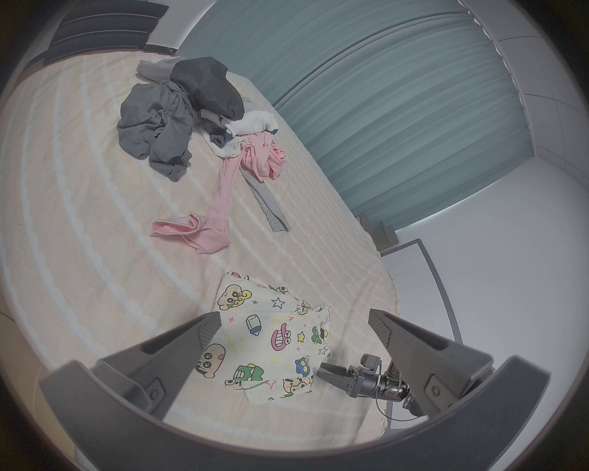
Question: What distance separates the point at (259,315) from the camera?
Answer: Its depth is about 9.2 inches.

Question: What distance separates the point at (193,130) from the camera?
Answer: Its depth is about 13.2 inches.

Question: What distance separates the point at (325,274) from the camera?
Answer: Its depth is about 21.6 inches.

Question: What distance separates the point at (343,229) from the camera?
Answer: Its depth is about 36.8 inches.

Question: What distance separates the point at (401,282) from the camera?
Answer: Its depth is about 43.2 inches.

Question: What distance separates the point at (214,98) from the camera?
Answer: Its depth is about 10.6 inches.

